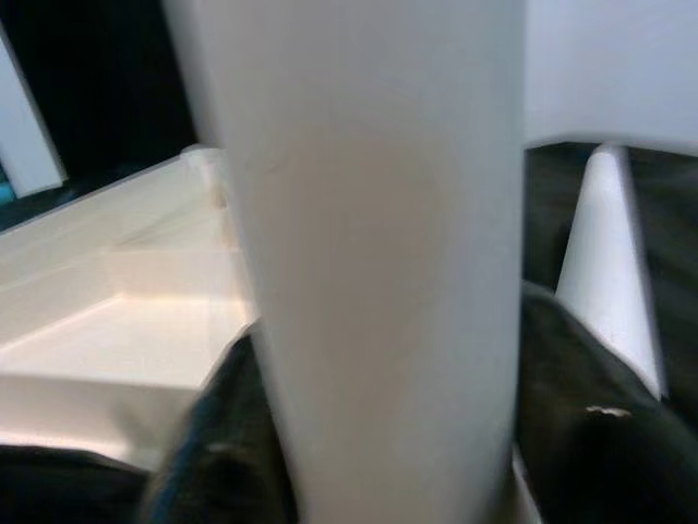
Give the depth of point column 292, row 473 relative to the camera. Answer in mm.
~62 mm.

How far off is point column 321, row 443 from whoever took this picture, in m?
~0.06 m.

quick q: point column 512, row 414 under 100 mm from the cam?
Yes.

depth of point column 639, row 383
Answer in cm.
~6 cm.

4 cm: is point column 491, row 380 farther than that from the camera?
Yes.

